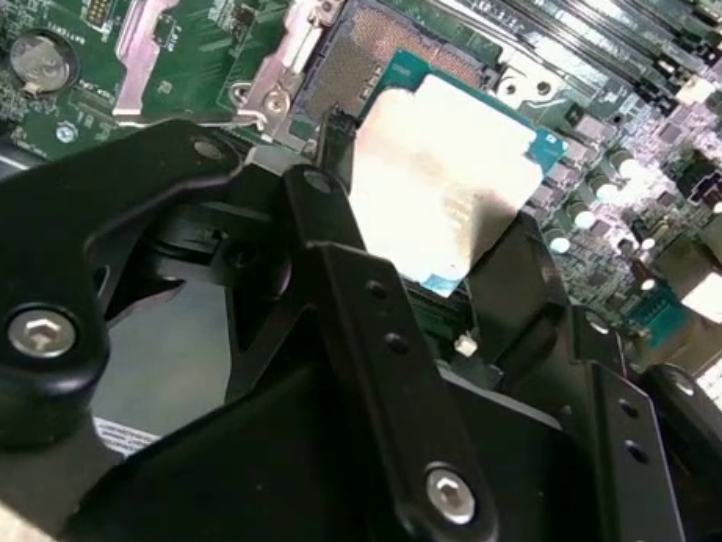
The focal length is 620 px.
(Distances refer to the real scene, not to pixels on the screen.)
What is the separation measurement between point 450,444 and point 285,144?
0.179 m

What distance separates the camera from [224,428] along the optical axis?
6.8 cm

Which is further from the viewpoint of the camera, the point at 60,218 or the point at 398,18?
the point at 398,18

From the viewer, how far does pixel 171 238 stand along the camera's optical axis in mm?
104

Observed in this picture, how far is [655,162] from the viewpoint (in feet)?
0.775

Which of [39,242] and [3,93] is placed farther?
[3,93]

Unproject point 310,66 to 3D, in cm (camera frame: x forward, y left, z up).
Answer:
(21.2, 1.7, 7.1)

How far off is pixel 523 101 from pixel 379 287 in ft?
0.517

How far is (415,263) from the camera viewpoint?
0.520 feet

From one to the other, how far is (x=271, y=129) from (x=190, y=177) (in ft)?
0.443

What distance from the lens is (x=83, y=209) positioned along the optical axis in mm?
80

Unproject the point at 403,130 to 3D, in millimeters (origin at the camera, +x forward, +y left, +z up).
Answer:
(139, -10, 32)

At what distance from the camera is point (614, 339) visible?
0.120 meters

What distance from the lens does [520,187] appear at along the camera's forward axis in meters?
0.147

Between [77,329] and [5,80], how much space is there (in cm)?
20.0

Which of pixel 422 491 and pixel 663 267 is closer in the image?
pixel 422 491

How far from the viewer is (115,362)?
0.632 feet

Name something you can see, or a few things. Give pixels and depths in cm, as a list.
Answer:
- cpu (440,177): 14.5 cm
